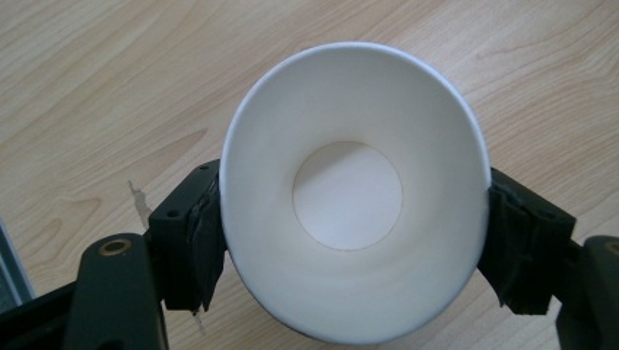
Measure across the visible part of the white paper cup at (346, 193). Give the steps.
Real size: about 7.0 cm
Opposite edges: (221, 193), (485, 193)
Size in pixels = 485 - 221 = 264 px
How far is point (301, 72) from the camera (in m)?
0.090
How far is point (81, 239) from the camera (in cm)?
17.5
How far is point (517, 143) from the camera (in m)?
0.169
